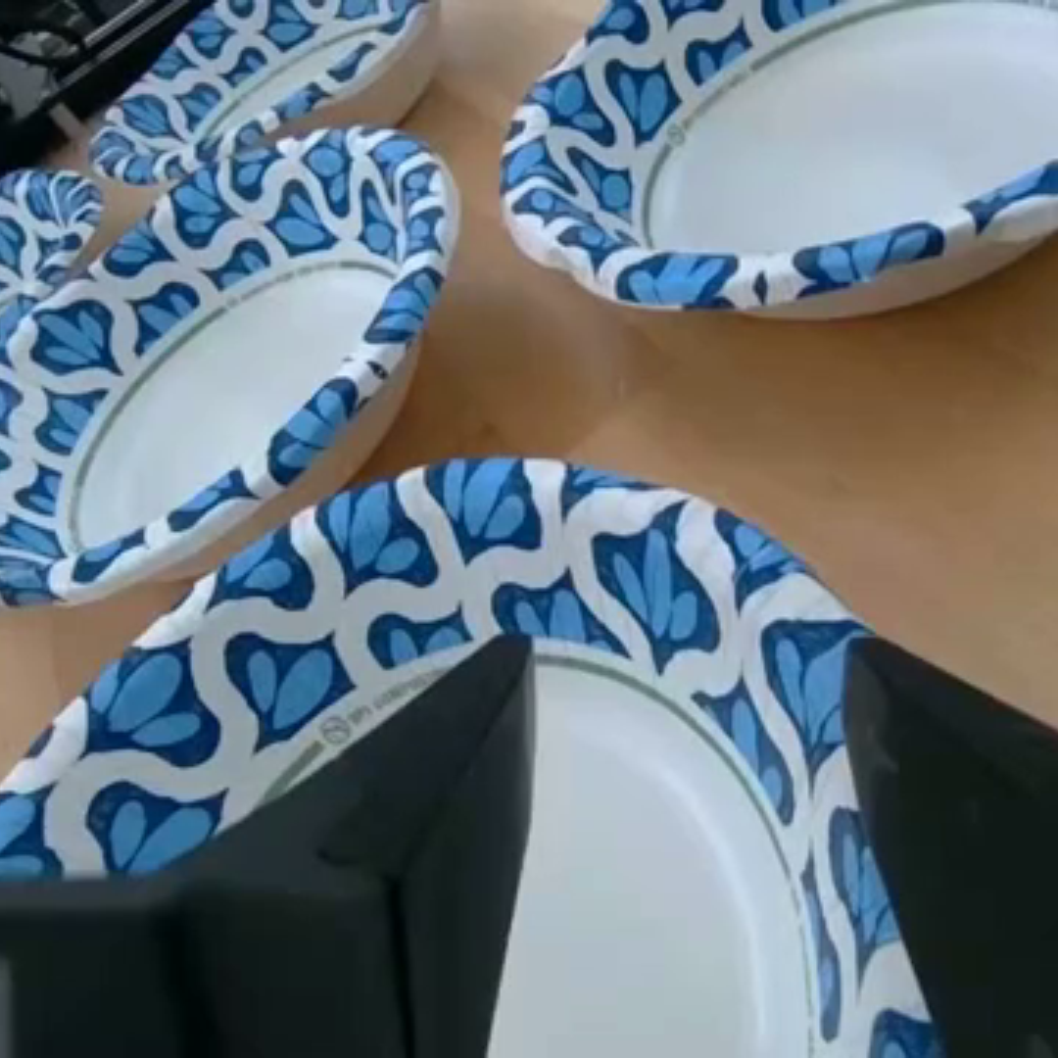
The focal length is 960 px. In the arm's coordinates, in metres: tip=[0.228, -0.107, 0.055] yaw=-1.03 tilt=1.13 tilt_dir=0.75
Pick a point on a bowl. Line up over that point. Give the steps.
Bowl: at (783, 157)
Going straight down, the gripper lands at: (802, 832)
Offset right in the image ~ 0.017 m
Offset up in the image ~ 0.205 m
Image right, in the arm's axes = (cos(yaw), sin(yaw)) = (cos(-1.03), sin(-1.03)) = (0.515, -0.857)
Image up, in the arm's axes = (-sin(yaw), cos(yaw)) = (0.857, 0.515)
Move = offset right * image right + offset up * image up = 0.017 * (0.515, -0.857) + 0.205 * (0.857, 0.515) = (0.184, 0.091) m
New position = tip + move = (0.228, -0.107) + (0.184, 0.091) = (0.412, -0.016) m
Length of the move = sqrt(0.184**2 + 0.091**2) = 0.205 m
Lined up before moving (within 0.02 m)? 0.205 >= 0.02, so no
